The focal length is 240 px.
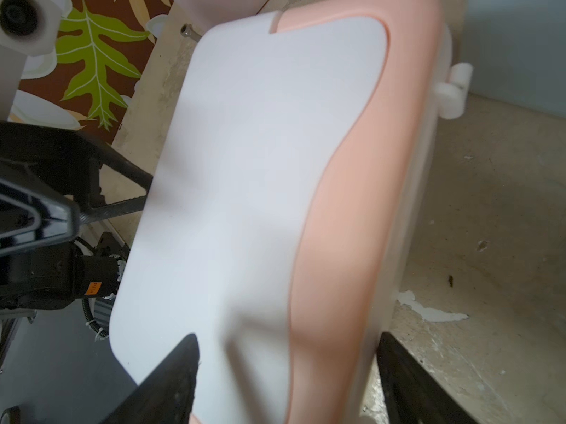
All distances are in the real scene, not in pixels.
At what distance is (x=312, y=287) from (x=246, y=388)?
1.95 inches

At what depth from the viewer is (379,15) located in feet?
0.291

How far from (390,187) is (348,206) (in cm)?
1.5

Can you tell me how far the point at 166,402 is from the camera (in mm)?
72

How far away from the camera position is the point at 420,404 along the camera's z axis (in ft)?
0.213

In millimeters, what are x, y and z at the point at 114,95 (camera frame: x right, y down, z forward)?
(-403, -261, 574)

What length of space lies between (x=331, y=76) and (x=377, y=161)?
0.039m

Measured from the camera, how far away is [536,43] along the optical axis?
0.140 metres

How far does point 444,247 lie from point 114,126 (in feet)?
2.365

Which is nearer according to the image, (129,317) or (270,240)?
(270,240)

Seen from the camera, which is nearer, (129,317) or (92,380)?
(129,317)

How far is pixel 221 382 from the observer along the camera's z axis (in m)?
0.104

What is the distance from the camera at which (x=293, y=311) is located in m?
0.091

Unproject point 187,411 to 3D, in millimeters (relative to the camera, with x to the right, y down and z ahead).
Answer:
(-34, 67, 86)

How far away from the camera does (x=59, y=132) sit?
0.169 m

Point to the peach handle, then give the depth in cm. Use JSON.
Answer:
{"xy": [345, 220], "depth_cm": 8.3}

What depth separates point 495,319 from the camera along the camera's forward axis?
0.579 feet

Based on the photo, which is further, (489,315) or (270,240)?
(489,315)
